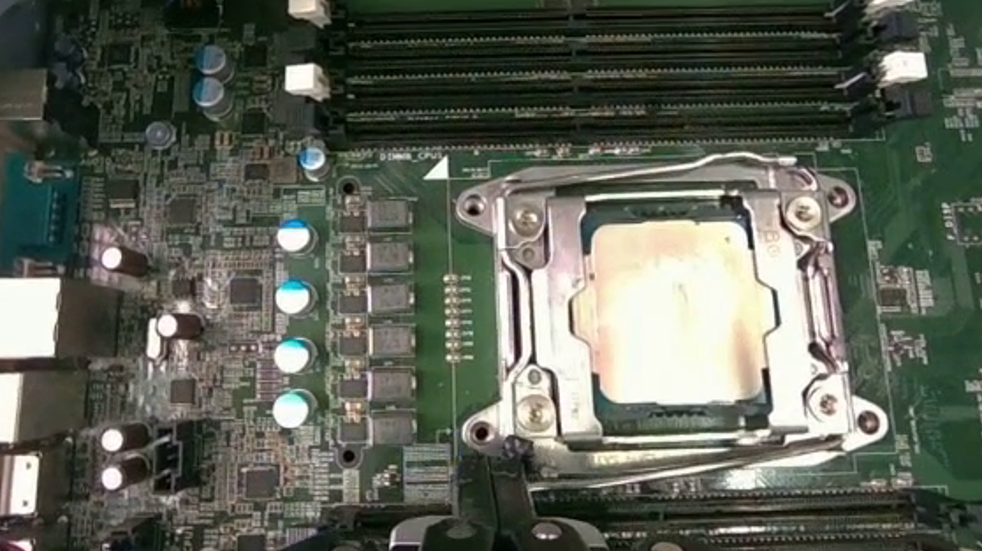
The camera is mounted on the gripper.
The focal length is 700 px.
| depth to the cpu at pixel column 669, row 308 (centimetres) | 16.6 |
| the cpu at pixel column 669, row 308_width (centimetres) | 4.8 |
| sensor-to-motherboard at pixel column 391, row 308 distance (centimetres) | 16.8 |
